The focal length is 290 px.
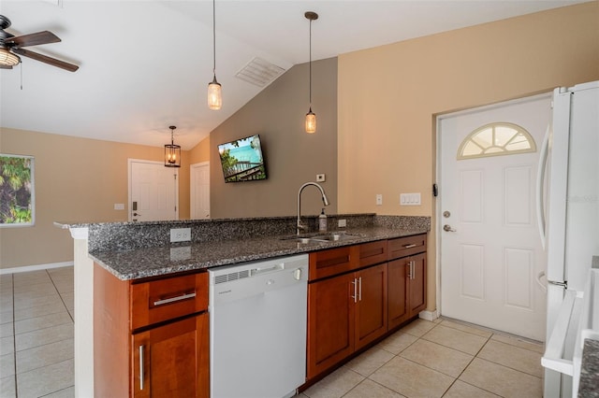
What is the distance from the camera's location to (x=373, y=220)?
3188 millimetres

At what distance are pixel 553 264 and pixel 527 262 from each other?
1.17 metres

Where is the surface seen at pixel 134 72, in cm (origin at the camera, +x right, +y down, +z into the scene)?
(-209, -161, 367)

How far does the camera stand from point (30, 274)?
458 centimetres

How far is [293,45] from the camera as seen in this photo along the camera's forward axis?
3.45 m

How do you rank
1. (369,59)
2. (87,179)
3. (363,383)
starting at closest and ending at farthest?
(363,383)
(369,59)
(87,179)

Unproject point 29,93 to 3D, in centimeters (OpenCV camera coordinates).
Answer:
(-355, -139, 381)

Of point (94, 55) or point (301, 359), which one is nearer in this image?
point (301, 359)

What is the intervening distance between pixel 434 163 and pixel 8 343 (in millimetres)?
3978

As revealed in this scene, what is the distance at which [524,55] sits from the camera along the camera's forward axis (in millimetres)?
2309

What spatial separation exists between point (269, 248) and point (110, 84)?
367 cm

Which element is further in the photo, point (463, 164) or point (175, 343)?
point (463, 164)

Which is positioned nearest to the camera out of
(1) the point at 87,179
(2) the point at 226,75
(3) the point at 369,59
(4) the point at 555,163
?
(4) the point at 555,163

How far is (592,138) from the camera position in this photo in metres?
1.33

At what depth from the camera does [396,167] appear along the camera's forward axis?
120 inches

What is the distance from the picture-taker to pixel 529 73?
2.29 metres

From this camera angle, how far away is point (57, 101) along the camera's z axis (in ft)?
13.4

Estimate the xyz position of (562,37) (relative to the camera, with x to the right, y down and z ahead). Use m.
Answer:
(1.95, -1.19, 2.14)

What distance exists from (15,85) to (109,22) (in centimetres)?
182

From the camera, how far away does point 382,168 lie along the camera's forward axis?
10.4 feet

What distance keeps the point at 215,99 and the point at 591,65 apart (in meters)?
2.70

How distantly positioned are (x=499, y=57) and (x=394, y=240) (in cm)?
177

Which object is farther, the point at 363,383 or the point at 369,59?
the point at 369,59
